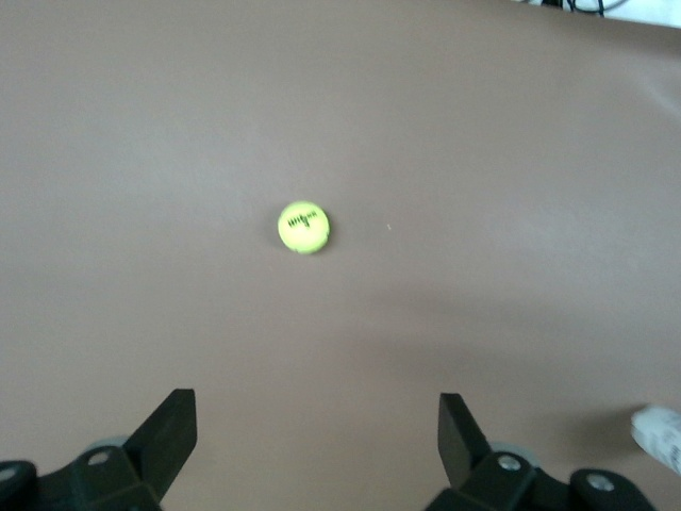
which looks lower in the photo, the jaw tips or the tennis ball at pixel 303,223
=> the jaw tips
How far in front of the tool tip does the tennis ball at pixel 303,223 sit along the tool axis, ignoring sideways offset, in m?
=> 0.387
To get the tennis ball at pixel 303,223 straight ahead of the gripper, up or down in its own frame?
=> up
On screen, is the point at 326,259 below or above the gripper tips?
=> above
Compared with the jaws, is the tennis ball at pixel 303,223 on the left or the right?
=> left
